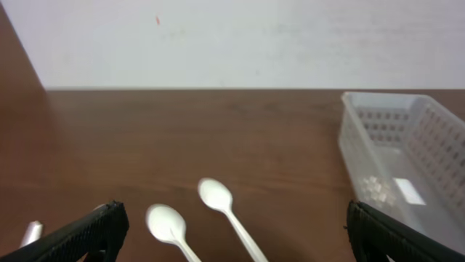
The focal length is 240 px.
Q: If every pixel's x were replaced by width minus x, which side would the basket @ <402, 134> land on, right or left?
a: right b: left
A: b
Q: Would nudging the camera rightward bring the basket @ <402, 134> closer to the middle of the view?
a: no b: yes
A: b
